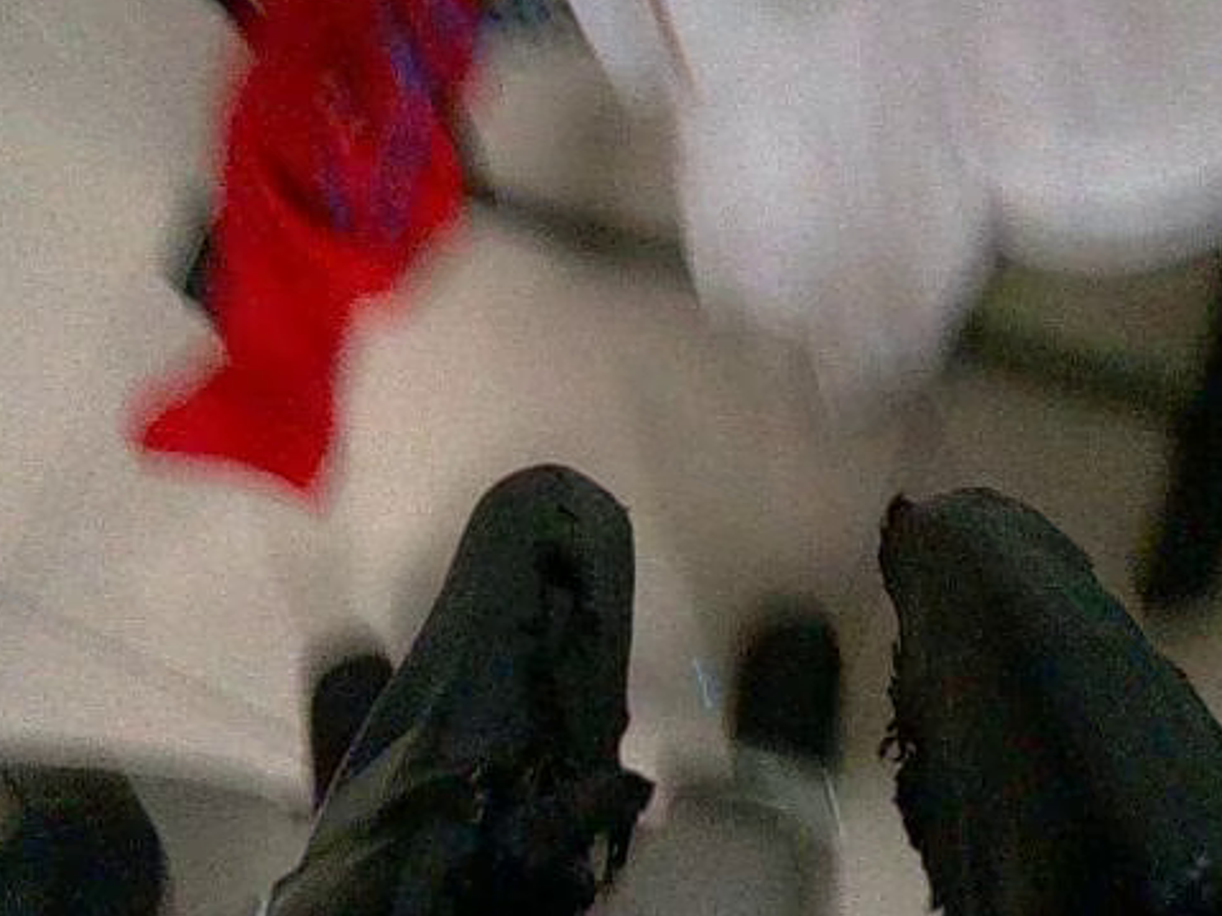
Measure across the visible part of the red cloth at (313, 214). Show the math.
Real size ~ 14.4 cm
Edge pixels: (223, 191), (425, 244)
Size in the image = sqrt((425 - 223)**2 + (244 - 191)**2) = 209 px
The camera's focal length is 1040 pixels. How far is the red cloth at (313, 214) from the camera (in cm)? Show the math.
Depth = focal length * real size / size in the image = 1040 * 14.4 / 209 = 71.7 cm
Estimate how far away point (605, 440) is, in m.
0.687
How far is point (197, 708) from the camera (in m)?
0.695
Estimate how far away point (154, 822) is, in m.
0.396
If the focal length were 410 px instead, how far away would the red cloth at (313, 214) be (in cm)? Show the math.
Depth = focal length * real size / size in the image = 410 * 14.4 / 209 = 28.2 cm
